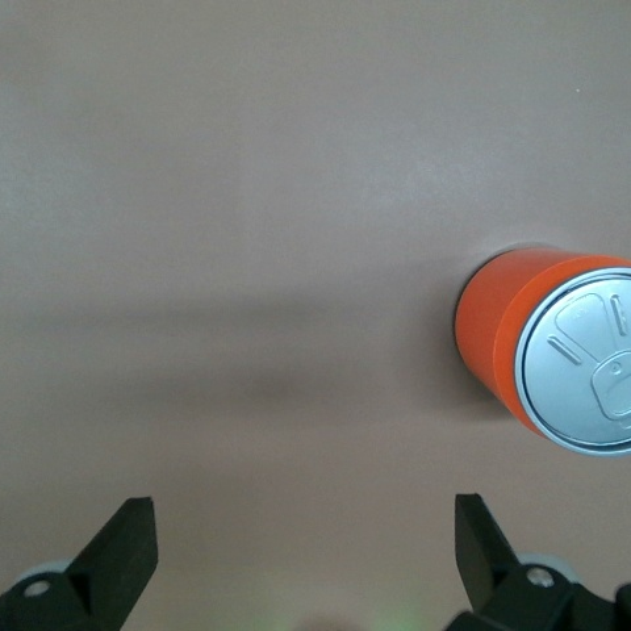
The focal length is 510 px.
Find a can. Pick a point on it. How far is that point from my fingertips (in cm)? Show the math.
Where the fingertips would meet: pixel (306, 502), depth ≈ 16.4 cm
Can: pixel (589, 345), depth ≈ 42.7 cm
Ahead = object depth − fingertip depth = 42.7 − 16.4 = 26.3 cm
Right of the fingertips ≈ 22.1 cm
Down from the fingertips ≈ -3.7 cm
Straight-line distance = √(ahead² + right² + down²) = √(26.3² + 22.1² + (-3.7)²) = 34.6 cm
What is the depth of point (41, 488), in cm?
68.4
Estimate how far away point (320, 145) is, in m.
0.60
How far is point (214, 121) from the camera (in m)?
0.60
